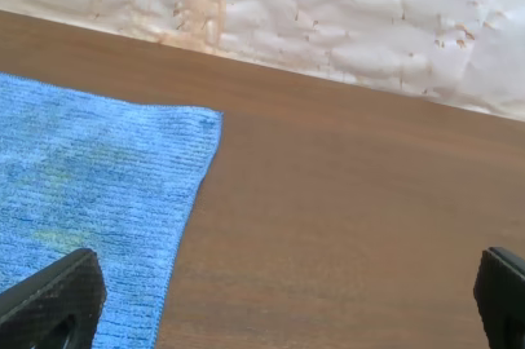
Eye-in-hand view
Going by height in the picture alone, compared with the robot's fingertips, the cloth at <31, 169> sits higher.
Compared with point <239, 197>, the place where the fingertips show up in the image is lower.
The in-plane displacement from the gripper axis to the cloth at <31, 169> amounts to 213 millimetres left and 112 millimetres down.
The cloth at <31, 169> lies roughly 311 millimetres from the fingertips.
